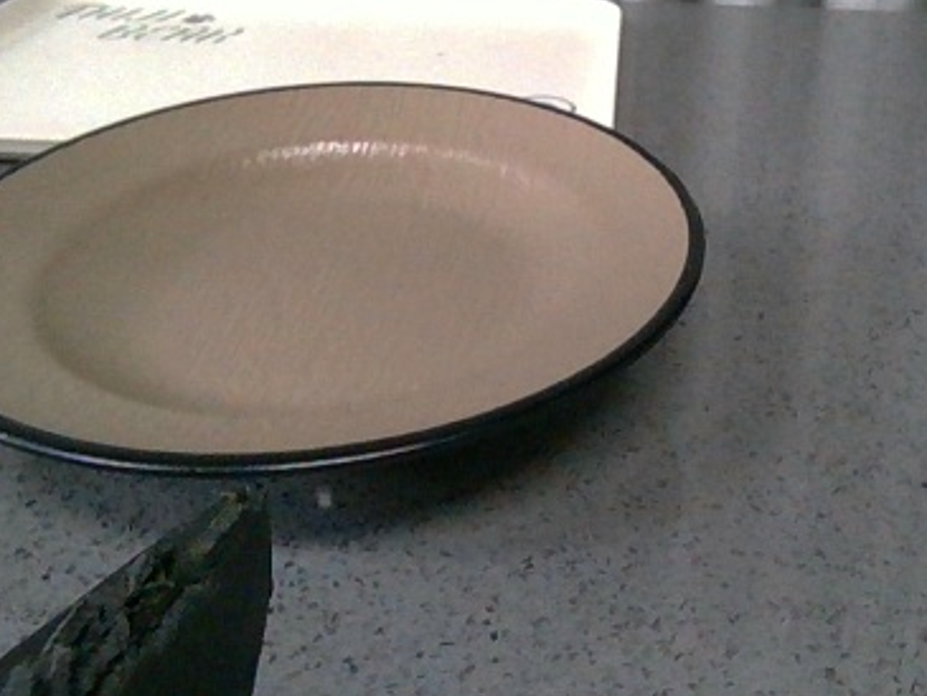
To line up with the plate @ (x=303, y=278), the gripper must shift left.
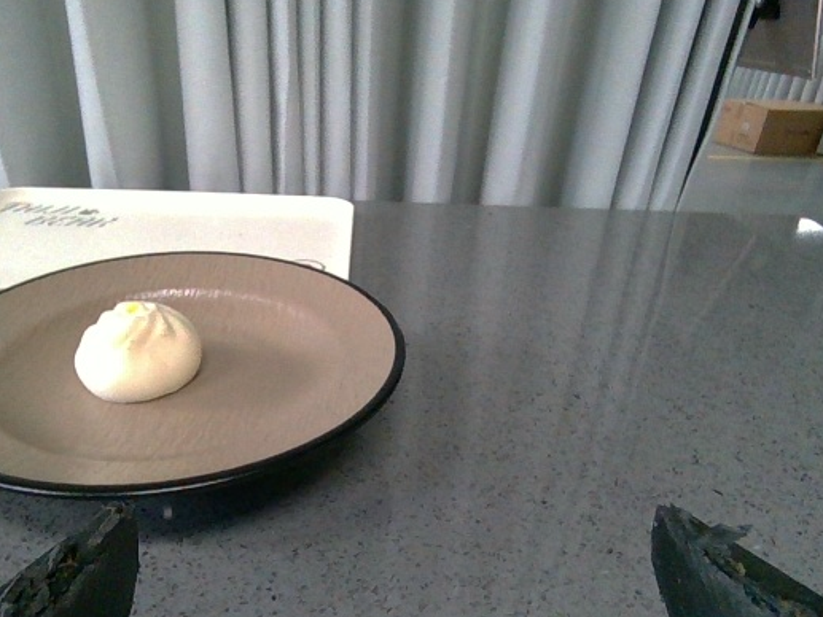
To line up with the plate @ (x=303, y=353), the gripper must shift left.
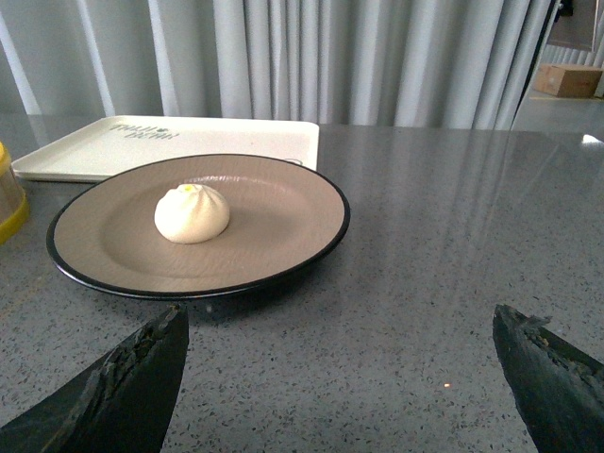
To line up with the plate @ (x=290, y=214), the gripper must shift left.
